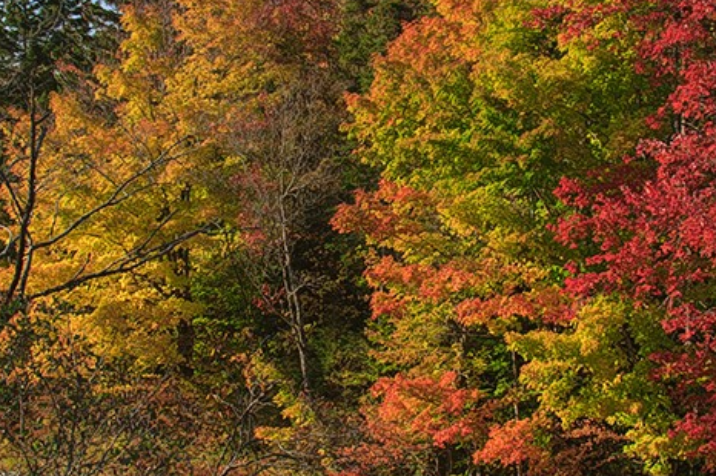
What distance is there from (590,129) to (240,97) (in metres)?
9.10

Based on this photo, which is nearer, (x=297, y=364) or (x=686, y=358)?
(x=686, y=358)

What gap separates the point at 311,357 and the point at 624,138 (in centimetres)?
967

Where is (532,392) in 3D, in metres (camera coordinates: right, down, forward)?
(3.01, 2.66, 14.44)

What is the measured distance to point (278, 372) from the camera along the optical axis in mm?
17666

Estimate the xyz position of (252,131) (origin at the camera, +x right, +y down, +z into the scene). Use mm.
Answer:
(-2290, -2325, 17955)

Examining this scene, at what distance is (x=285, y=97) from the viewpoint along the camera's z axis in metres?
19.3

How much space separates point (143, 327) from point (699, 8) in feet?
37.9

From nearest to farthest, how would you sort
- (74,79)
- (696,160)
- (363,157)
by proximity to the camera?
(696,160) < (363,157) < (74,79)

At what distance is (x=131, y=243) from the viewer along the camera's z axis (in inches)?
620

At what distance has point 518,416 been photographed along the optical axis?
585 inches

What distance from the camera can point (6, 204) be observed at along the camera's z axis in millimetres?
14484

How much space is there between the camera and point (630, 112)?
511 inches

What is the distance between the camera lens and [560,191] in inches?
466

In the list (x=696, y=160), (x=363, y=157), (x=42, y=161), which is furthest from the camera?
(x=363, y=157)

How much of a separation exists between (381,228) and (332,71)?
10.8 metres

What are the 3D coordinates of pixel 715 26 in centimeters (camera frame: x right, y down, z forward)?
(539, -319, 1252)

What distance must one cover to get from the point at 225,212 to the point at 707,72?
9.72m

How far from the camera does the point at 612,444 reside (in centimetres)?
1554

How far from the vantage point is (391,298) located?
14.7m

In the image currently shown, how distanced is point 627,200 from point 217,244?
949cm

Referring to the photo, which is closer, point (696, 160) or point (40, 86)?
point (40, 86)
